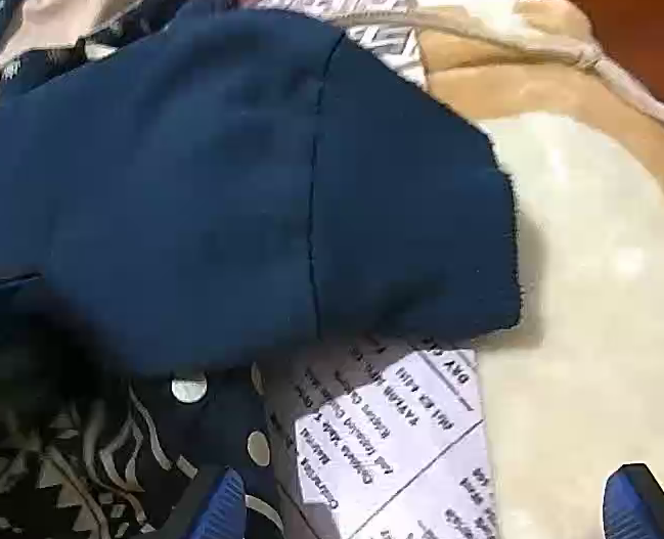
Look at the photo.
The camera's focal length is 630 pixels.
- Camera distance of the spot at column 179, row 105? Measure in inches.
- roughly 6.6in
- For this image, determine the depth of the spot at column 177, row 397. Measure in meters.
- roughly 0.138m
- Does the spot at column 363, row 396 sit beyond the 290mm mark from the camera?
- no
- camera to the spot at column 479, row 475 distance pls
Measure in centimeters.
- roughly 14.0cm
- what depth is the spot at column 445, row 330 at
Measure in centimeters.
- roughly 15.6cm
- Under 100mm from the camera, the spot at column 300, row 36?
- no
